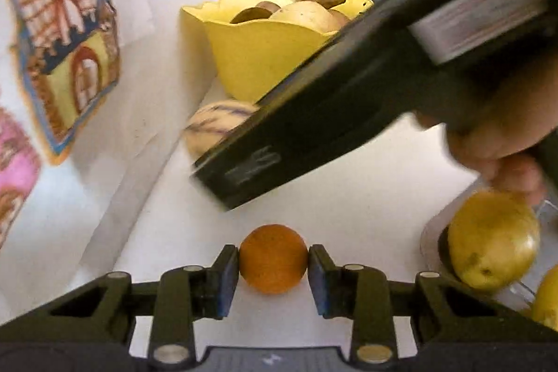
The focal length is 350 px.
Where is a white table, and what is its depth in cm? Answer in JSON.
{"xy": [363, 173], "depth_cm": 24.9}
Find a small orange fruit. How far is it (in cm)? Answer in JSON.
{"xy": [273, 257], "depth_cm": 13.4}
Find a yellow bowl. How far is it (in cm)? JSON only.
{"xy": [241, 56], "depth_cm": 26.3}
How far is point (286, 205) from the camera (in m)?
0.221
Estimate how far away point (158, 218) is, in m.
0.206
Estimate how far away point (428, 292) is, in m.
0.081
